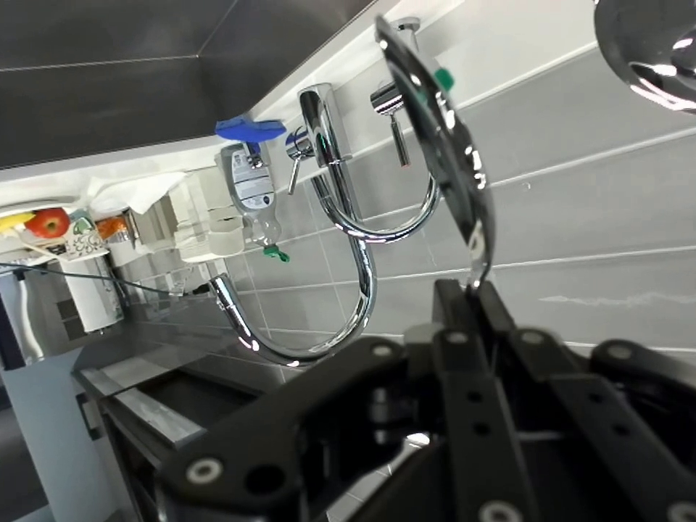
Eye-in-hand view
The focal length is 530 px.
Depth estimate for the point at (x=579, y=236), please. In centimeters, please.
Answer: approx. 56.8 cm
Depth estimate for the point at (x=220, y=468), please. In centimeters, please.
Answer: approx. 8.5 cm
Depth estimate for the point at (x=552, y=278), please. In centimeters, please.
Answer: approx. 61.3 cm
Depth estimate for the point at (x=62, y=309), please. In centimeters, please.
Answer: approx. 287.7 cm
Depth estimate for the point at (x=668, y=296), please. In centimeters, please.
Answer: approx. 50.8 cm
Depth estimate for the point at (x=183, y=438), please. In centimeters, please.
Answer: approx. 140.2 cm
